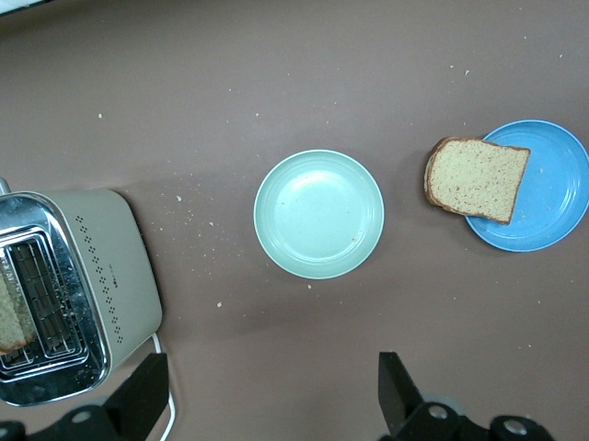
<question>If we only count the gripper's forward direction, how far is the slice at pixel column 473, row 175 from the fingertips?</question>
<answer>13.8 inches</answer>
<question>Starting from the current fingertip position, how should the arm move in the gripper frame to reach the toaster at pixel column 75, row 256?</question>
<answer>Left by 9.5 inches, up by 0.2 inches, forward by 9.3 inches</answer>
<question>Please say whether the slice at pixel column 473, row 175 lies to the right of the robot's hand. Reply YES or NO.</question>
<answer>YES</answer>
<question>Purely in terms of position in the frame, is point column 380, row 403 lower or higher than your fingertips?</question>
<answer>Lower</answer>
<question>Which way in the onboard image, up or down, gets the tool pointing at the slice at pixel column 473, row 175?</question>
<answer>Up</answer>
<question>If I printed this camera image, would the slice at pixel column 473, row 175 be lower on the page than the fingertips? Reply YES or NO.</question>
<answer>NO</answer>
